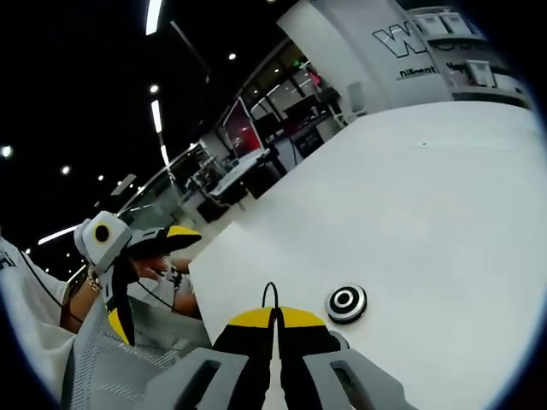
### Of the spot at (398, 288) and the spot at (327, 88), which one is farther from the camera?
The spot at (327, 88).

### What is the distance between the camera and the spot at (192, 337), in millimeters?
Around 228 mm.

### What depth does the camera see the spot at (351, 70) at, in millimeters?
Around 1520 mm.

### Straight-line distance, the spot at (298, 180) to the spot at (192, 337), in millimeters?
Around 500 mm.

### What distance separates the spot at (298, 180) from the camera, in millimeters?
Around 555 mm.

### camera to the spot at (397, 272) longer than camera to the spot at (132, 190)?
Nope.

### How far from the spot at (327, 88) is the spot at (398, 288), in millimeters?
Around 2634 mm.

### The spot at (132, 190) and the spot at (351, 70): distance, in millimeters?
Around 5783 mm.

